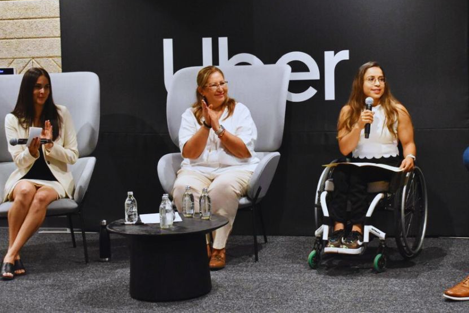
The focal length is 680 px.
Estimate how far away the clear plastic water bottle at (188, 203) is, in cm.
370.1
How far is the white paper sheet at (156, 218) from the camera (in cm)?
349.4
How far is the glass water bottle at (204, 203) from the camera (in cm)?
363.1
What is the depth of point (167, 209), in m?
3.28
